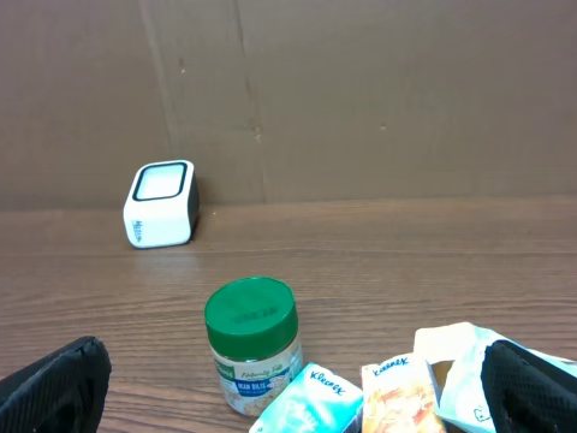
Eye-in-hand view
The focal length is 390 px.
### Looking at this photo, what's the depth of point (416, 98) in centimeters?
53.9 cm from the camera.

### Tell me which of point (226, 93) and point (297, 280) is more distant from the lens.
Point (226, 93) lies farther out.

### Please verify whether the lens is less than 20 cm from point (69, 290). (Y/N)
N.

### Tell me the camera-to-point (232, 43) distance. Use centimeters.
It's 55.5 cm away.

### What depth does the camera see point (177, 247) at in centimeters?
Point (177, 247) sits about 54.8 cm away.

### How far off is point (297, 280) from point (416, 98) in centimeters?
It's about 30.7 cm.

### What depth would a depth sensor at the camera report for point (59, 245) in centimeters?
Its depth is about 59.6 cm.

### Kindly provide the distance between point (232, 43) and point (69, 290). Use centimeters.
Approximately 39.3 cm.

